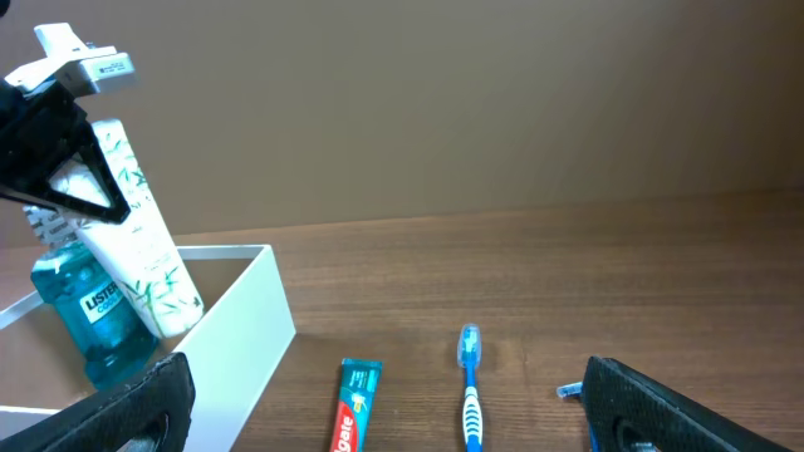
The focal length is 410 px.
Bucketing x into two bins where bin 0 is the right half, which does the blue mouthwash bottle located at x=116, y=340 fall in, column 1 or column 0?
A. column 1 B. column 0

A.

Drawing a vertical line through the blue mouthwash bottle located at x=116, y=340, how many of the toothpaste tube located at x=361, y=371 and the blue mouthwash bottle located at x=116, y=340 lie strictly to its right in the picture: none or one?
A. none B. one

B.

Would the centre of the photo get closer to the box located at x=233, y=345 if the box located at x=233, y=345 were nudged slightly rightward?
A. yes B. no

A.

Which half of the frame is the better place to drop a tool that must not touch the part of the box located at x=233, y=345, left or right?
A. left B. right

B.

